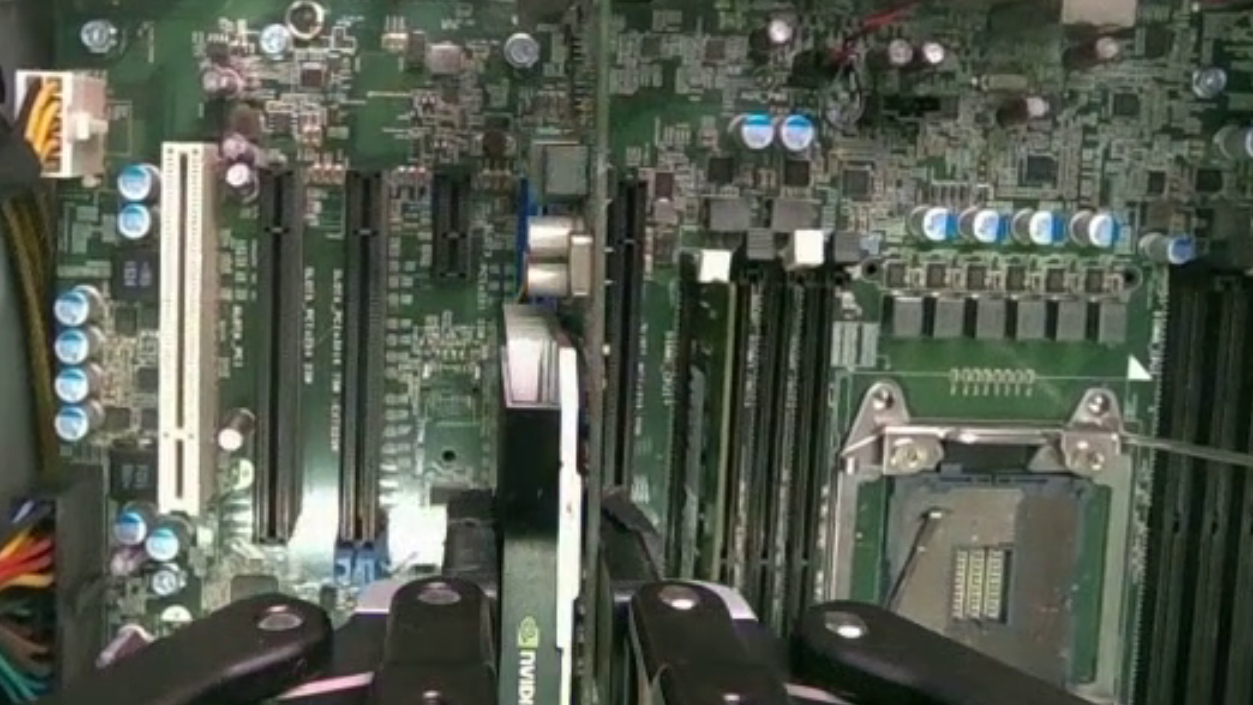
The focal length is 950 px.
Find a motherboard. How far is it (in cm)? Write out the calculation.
Pixel: (896, 245)
Opposite edges: (63, 293), (1163, 354)
Span in the image = sqrt((1163 - 63)^2 + (354 - 293)^2) = 1102 px
Actual span: about 27.3 cm
Depth = focal length * actual span / span in the image = 950 * 27.3 / 1102 = 23.5 cm
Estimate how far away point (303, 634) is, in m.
0.096
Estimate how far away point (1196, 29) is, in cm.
23.3
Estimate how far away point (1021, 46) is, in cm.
23.1
